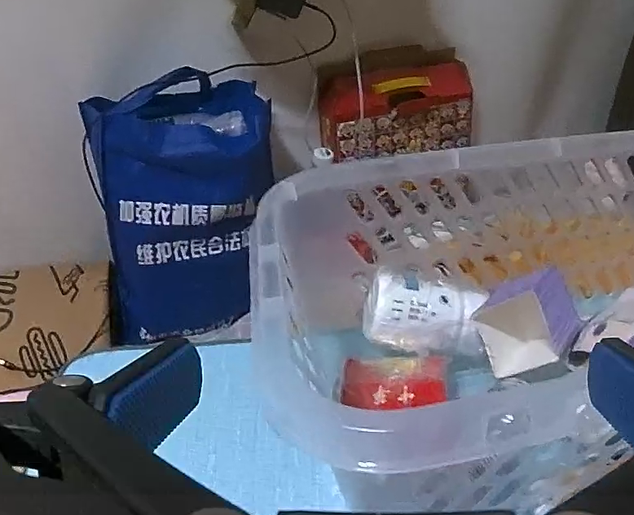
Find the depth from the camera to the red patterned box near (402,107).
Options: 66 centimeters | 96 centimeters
96 centimeters
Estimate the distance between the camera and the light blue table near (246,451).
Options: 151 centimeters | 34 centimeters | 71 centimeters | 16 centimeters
34 centimeters
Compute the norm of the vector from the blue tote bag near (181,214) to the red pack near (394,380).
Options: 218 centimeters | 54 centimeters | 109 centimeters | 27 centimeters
54 centimeters
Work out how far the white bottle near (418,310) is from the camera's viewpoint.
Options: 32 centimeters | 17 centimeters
32 centimeters
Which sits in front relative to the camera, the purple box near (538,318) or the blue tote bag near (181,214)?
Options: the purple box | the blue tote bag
the purple box
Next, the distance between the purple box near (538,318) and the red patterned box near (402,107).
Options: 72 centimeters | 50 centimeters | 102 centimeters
72 centimeters
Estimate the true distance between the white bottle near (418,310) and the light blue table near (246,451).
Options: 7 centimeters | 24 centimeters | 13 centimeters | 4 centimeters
13 centimeters
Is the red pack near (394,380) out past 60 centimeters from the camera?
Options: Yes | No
No
